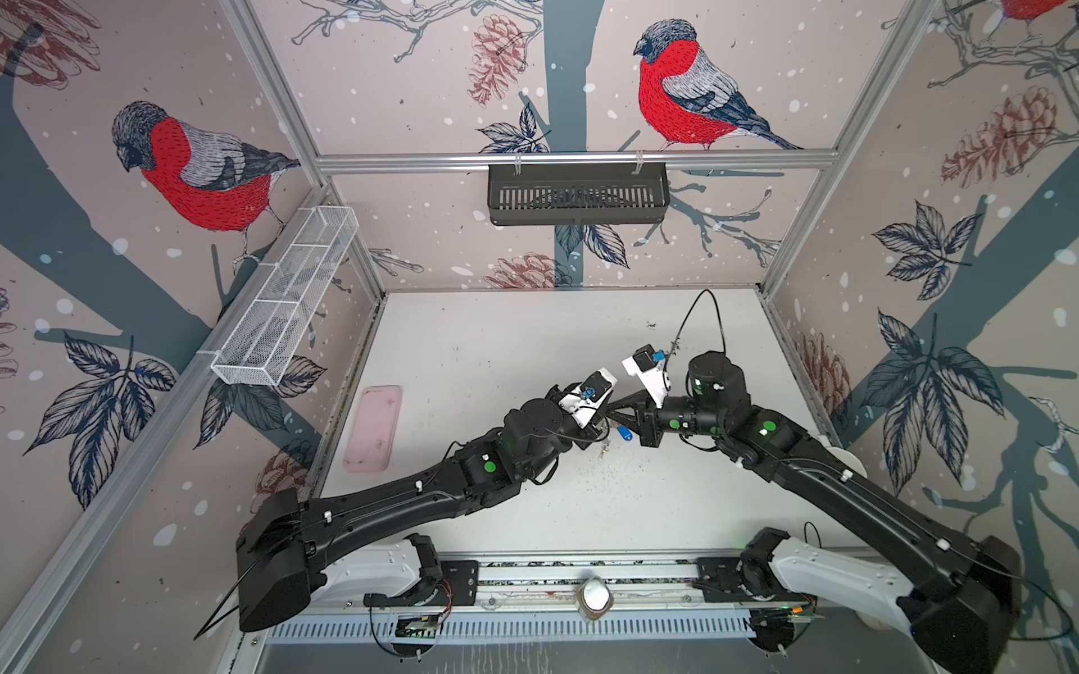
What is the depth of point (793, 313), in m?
1.15
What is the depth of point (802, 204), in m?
1.06
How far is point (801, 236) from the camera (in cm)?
111.1
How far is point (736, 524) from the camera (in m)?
0.82
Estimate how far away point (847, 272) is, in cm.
92.7
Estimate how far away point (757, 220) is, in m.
1.10
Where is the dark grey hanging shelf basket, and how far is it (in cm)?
(518, 195), 97.3 cm
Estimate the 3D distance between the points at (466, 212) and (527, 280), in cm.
28.8
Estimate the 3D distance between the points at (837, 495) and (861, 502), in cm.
2.3
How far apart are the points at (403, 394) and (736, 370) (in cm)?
79.0
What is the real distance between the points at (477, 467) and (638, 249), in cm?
84.6
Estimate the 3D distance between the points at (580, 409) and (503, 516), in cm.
39.1
